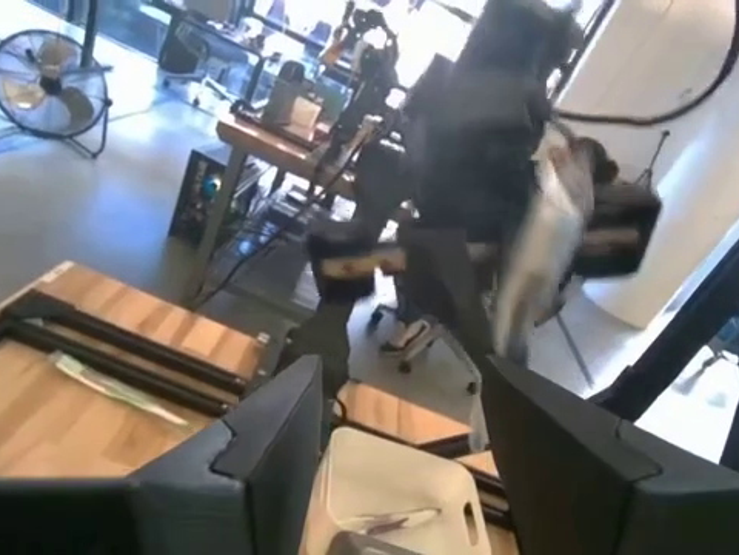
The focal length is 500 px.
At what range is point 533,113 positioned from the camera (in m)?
0.236

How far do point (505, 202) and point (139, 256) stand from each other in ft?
7.703

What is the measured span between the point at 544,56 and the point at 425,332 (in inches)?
91.54

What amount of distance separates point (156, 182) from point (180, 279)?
0.975m

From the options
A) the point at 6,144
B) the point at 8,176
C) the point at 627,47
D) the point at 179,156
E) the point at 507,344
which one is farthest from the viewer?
the point at 627,47

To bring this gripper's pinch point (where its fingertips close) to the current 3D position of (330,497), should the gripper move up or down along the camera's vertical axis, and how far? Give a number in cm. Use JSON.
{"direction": "down", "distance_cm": 23.1}

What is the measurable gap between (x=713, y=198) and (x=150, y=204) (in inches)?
161.06

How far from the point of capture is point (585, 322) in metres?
4.109

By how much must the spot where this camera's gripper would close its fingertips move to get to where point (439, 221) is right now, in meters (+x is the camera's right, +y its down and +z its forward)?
(0.027, -0.049, 0.151)

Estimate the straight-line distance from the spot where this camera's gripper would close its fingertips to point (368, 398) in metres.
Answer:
0.721

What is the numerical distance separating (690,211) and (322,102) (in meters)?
3.355

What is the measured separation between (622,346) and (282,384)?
4.481 m

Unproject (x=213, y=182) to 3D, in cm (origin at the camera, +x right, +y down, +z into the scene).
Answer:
(-75.1, -45.3, 238.7)

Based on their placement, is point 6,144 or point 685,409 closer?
point 6,144

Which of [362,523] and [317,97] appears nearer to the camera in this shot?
[362,523]

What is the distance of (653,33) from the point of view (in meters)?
3.832

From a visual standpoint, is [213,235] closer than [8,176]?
Yes

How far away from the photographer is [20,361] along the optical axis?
58.8cm

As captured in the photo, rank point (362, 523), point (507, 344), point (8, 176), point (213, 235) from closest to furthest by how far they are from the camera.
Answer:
point (507, 344)
point (362, 523)
point (213, 235)
point (8, 176)

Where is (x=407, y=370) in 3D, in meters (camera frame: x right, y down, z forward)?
(0.183, 0.456, 2.434)

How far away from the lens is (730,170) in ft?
12.533

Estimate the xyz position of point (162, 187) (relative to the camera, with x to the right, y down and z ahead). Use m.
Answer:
(-1.238, -0.537, 2.962)

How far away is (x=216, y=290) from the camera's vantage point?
2220 millimetres

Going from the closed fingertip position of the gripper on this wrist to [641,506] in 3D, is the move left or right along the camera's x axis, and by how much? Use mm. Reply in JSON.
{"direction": "right", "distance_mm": 22}

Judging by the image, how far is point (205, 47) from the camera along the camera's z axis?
393.4 centimetres

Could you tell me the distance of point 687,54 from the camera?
3.803 metres

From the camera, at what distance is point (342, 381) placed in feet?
2.020
